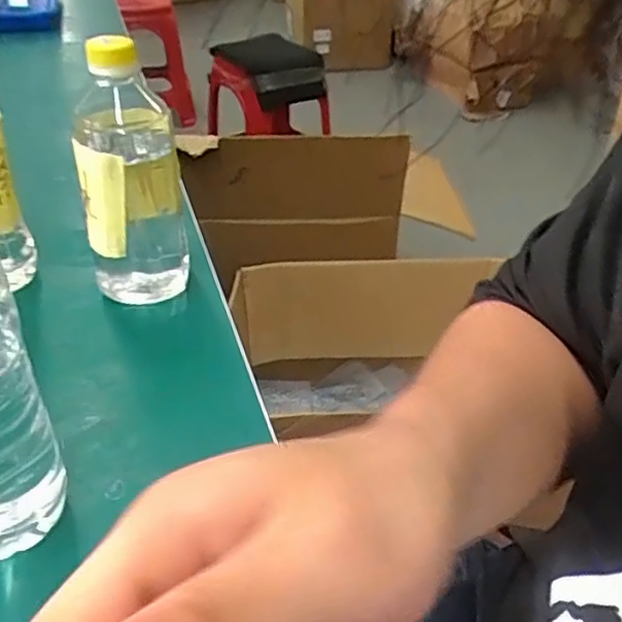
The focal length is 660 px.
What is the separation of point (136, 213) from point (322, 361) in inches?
29.64

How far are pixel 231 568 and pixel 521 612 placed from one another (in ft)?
0.79

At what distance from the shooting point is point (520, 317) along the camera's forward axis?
340mm

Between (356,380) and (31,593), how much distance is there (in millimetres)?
933

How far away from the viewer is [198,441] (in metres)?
0.41

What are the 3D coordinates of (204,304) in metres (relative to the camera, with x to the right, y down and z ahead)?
(-0.082, -0.005, 0.502)

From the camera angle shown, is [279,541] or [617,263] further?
[617,263]

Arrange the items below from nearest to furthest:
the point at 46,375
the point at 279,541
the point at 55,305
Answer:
the point at 279,541 < the point at 46,375 < the point at 55,305

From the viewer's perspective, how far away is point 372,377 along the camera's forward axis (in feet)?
4.00

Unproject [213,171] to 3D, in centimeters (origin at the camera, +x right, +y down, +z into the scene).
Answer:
(-16.6, -23.8, 111.8)

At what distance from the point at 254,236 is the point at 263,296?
178 mm

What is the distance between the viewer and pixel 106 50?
0.38m

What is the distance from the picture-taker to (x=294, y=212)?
4.002 ft

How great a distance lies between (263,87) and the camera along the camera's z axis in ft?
5.91

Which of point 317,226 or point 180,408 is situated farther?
point 317,226

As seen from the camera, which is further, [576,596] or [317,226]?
[317,226]

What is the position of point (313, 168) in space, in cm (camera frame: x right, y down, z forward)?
(0.4, -24.8, 113.9)

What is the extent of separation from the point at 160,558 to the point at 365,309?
1000 mm

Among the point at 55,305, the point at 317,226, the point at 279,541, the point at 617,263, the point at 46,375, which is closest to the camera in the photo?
the point at 279,541

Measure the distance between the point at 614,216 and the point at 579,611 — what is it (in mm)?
175

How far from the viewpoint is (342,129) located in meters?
2.88

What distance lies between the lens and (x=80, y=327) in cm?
47.3

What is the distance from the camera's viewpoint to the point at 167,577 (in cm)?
15.3
